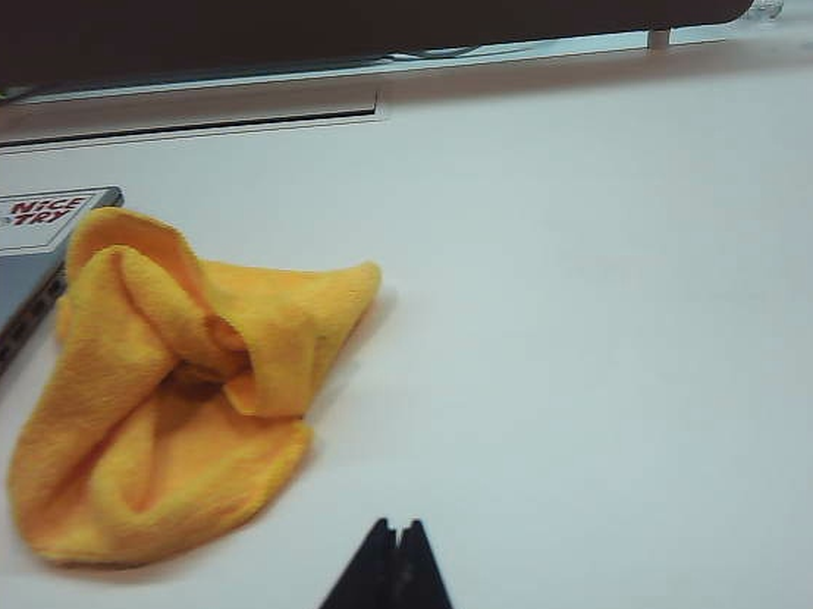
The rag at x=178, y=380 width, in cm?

Around 10.4 cm across.

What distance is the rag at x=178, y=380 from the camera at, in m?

0.306 m, roughly.

